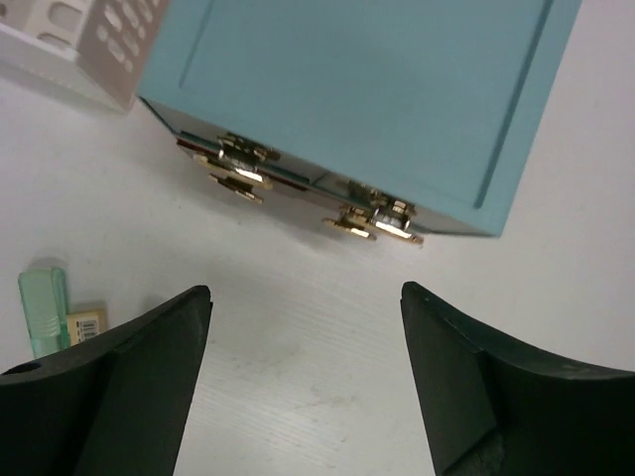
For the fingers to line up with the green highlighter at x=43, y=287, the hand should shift 184 mm left.
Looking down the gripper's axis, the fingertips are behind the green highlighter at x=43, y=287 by 66 mm.
